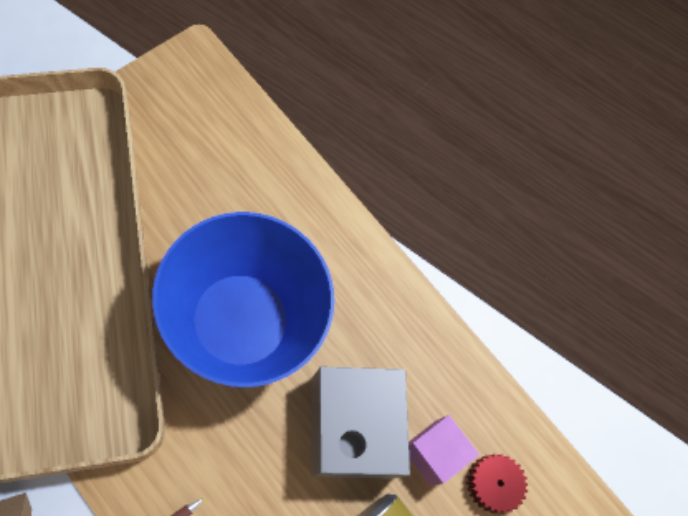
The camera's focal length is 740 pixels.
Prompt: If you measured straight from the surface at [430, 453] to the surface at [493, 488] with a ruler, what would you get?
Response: roughly 2.6 inches

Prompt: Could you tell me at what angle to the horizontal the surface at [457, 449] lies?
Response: roughly 0°

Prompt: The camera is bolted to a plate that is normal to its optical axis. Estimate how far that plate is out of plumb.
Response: roughly 68°

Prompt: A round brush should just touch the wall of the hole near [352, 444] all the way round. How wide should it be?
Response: roughly 0.8 inches

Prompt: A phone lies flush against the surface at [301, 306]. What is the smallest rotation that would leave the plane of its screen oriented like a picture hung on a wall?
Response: roughly 23°

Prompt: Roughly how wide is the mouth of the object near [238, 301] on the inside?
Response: roughly 5.4 inches

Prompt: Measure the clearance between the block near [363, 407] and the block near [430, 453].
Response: roughly 0.3 inches

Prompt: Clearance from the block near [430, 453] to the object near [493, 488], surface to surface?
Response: roughly 0.3 inches

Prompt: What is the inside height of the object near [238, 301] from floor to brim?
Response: roughly 2.9 inches

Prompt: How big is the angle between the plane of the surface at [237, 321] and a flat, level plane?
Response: roughly 0°

